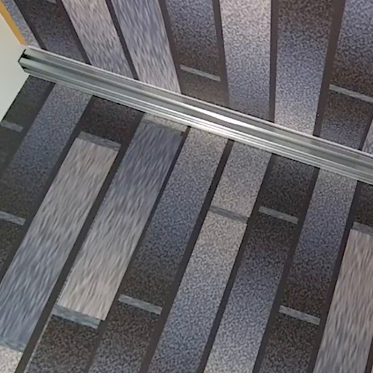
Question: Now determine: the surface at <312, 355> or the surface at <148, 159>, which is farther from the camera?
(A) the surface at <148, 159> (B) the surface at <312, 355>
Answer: A

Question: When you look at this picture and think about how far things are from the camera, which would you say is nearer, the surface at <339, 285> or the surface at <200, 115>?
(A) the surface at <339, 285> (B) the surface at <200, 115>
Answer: A

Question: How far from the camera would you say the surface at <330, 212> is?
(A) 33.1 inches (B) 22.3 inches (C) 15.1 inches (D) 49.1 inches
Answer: A

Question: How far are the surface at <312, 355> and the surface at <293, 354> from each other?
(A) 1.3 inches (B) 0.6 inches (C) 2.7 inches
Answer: A

